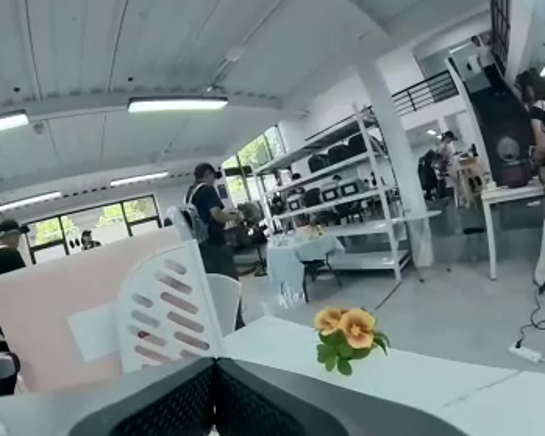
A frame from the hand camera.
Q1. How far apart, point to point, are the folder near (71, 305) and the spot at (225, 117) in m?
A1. 4.13 m

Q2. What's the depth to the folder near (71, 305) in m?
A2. 0.19 m

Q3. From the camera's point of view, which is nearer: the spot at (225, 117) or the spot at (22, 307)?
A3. The spot at (22, 307)

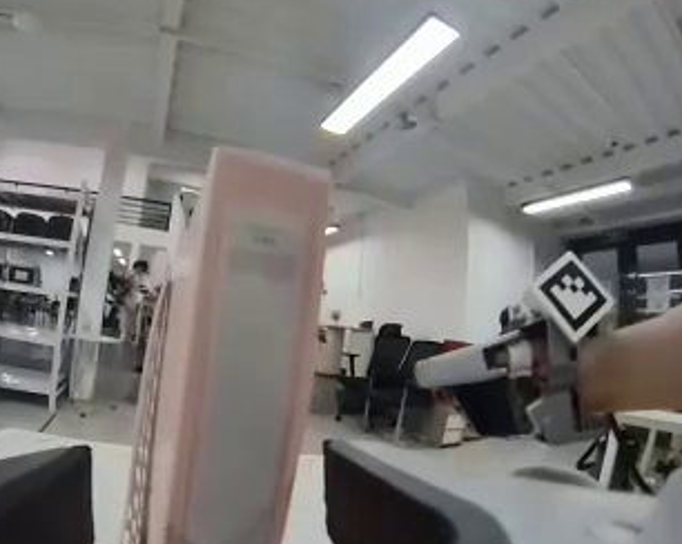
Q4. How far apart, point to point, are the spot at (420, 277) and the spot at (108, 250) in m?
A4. 3.58 m

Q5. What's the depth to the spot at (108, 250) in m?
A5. 2.71 m

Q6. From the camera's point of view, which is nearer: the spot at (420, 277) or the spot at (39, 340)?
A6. The spot at (39, 340)

